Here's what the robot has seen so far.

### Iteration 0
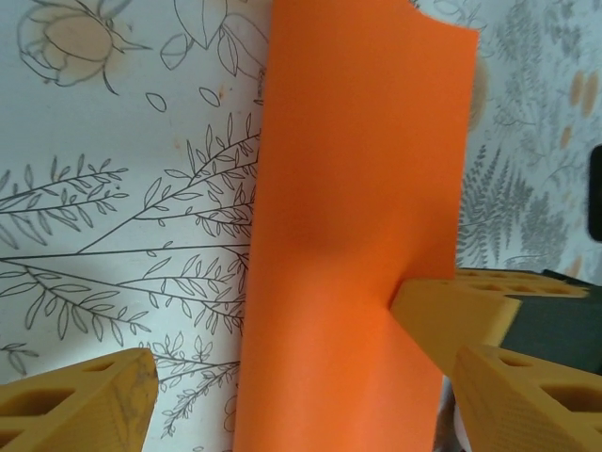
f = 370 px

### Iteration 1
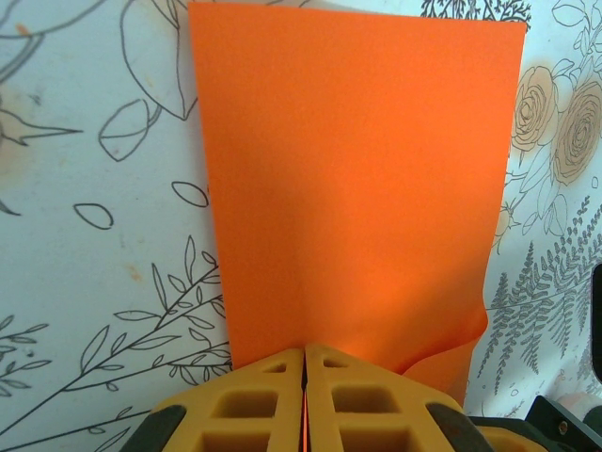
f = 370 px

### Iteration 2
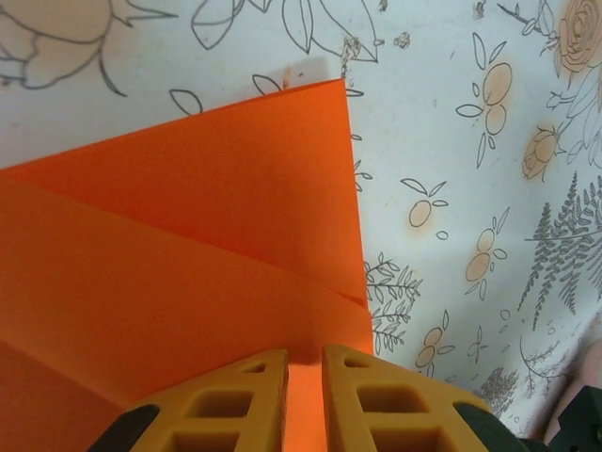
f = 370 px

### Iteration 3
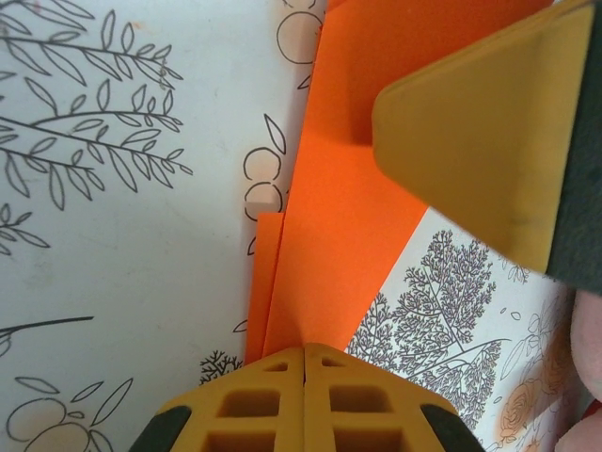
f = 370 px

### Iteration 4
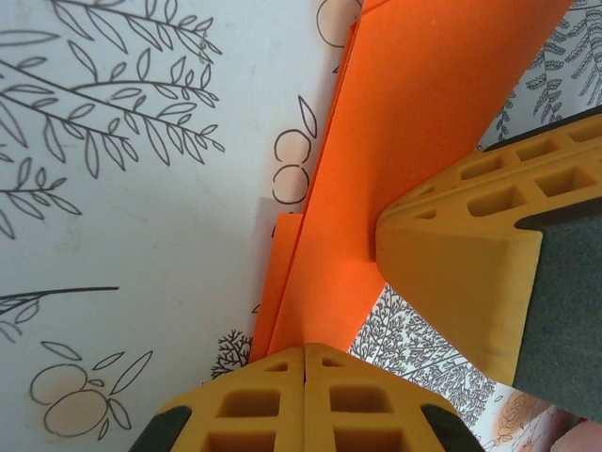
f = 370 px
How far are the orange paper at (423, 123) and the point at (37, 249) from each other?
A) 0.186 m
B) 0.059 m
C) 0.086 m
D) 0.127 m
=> C
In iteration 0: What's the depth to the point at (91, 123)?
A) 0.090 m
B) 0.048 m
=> A
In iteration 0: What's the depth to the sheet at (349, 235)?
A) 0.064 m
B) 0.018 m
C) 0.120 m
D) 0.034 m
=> C
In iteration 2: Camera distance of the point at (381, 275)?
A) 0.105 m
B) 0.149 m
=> A
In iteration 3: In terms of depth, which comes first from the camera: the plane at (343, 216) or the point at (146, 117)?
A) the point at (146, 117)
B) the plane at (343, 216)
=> A
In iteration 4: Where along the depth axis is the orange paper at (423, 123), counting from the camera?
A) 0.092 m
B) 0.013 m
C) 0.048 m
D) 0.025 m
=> A
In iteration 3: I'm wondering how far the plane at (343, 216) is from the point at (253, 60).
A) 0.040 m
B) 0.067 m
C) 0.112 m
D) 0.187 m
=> A
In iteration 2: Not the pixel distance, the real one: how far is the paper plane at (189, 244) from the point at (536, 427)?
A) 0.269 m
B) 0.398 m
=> A
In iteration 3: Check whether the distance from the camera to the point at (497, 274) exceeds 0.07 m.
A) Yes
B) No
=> A
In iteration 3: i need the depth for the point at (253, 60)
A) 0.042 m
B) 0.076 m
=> B
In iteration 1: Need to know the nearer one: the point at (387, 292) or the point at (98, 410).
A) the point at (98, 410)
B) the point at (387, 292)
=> A
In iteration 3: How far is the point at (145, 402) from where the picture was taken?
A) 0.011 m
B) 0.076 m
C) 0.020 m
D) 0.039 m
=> B
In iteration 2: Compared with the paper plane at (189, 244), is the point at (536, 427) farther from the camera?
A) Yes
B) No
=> A
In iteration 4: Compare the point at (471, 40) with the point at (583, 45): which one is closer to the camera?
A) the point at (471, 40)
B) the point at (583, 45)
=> A
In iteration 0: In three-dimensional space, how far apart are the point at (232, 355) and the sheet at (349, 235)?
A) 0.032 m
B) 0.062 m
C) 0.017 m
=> B
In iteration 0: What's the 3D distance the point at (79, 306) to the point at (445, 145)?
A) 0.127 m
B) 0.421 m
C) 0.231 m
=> A
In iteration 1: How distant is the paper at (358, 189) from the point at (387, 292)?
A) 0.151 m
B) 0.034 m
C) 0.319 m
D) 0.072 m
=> B
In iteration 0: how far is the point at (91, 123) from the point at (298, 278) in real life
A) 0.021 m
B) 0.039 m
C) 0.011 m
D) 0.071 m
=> D
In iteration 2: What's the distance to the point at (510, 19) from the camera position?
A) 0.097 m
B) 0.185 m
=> A
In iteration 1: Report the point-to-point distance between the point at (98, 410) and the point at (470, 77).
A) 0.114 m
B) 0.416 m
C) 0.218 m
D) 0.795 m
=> A
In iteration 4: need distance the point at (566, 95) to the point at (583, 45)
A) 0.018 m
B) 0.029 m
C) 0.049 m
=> A
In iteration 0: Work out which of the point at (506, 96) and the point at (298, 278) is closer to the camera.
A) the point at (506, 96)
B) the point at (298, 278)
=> B
